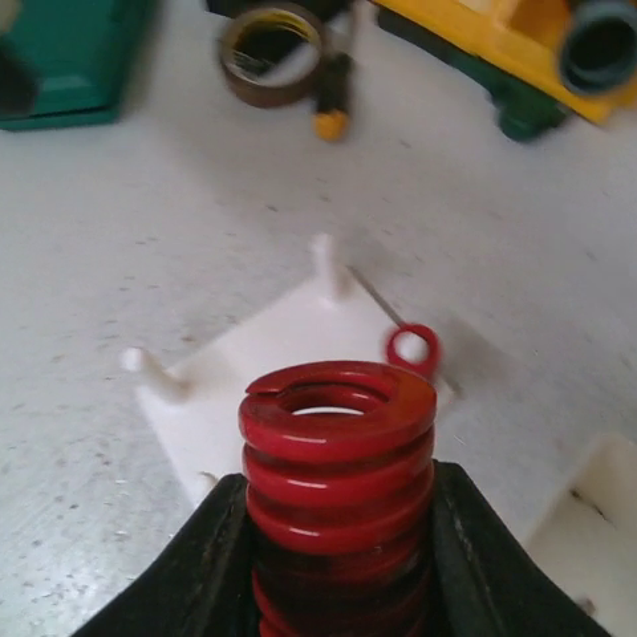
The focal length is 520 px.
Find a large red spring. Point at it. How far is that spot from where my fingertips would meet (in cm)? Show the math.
Where the fingertips would meet: at (332, 494), depth ≈ 9.6 cm
Large red spring: at (339, 434), depth ≈ 7.5 cm
Ahead = object depth - fingertip depth = 7.5 - 9.6 = -2.1 cm
Right of the fingertips ≈ 0.1 cm
Down from the fingertips ≈ -1.6 cm
Total distance = √(ahead² + right² + down²) = √((-2.1)² + 0.1² + (-1.6)²) = 2.6 cm
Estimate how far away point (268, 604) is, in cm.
8.2
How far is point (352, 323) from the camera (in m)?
0.344
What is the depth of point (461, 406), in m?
0.310
